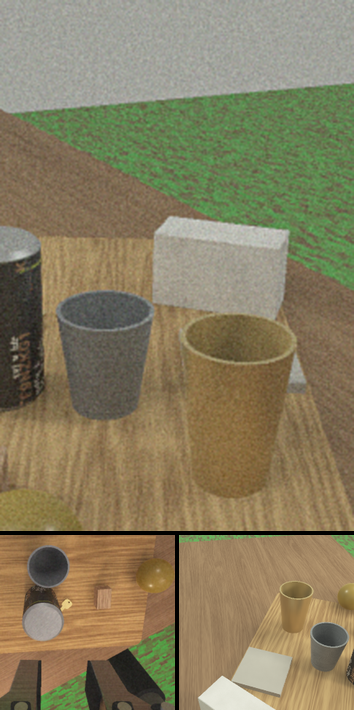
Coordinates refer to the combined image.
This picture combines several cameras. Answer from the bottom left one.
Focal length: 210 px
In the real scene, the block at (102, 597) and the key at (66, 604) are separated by 7.7 cm, point to point.
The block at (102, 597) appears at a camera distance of 42.4 cm.
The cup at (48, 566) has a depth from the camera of 39.4 cm.
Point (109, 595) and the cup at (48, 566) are 13.5 cm apart.
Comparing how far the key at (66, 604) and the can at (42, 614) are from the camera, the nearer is the can.
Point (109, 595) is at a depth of 42.7 cm.
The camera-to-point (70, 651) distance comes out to 49.3 cm.
